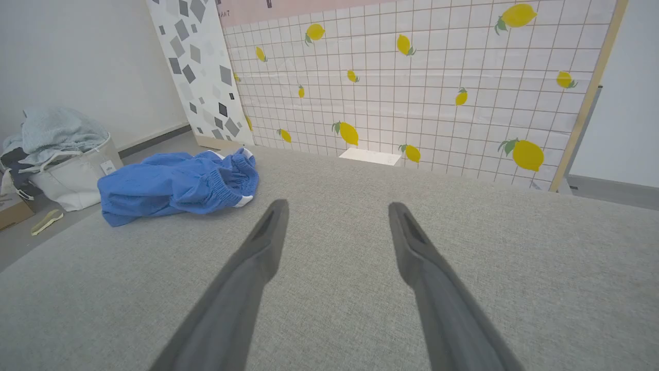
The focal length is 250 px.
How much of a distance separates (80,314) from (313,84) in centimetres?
92.2

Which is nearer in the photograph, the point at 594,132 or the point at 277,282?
the point at 277,282

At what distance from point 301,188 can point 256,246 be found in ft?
0.96

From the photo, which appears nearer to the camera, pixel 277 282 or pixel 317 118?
pixel 277 282

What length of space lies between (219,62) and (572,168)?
1.46 m

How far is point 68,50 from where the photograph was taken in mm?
1343

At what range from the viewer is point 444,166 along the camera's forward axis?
0.86m

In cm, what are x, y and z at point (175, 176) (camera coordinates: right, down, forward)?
(-20.0, -1.0, 32.8)

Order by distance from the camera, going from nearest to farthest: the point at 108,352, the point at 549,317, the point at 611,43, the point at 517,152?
1. the point at 549,317
2. the point at 108,352
3. the point at 611,43
4. the point at 517,152

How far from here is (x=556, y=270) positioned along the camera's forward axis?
212 mm

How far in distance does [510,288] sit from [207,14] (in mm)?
1359

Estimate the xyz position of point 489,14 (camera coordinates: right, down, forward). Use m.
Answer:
(0.397, -0.424, 0.616)

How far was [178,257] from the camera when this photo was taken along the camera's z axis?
0.28 meters

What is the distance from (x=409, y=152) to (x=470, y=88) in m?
0.27

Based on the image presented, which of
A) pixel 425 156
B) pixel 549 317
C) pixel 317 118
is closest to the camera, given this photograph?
pixel 549 317

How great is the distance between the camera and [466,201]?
12.28 inches

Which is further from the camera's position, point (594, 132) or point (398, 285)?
point (594, 132)

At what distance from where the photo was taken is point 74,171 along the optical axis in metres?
1.11

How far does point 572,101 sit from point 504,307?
0.70 metres

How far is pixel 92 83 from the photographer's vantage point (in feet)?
4.79

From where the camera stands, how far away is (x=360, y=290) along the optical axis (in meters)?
0.22

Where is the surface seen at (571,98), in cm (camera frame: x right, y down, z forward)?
(59.7, -21.3, 60.8)

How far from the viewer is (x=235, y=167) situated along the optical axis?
39.0 cm
